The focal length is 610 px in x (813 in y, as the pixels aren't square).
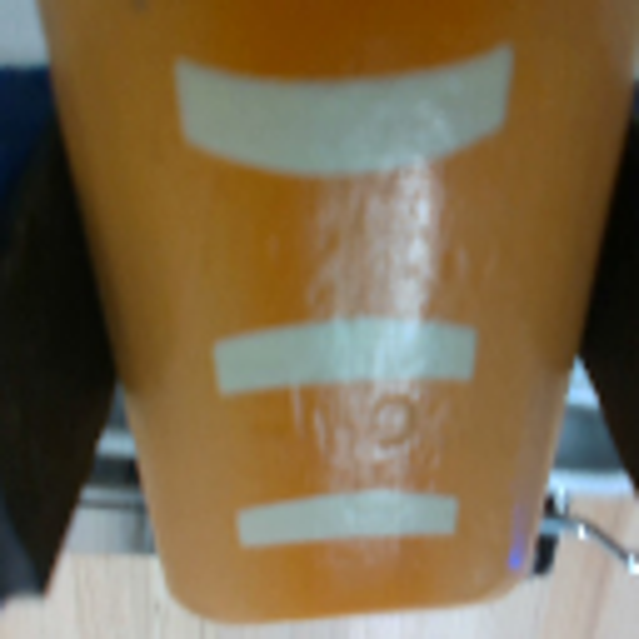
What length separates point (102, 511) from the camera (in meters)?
0.215

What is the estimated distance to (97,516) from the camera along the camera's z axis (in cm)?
21.6

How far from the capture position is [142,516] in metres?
0.217

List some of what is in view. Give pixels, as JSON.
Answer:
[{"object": "bread", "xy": [351, 302]}]
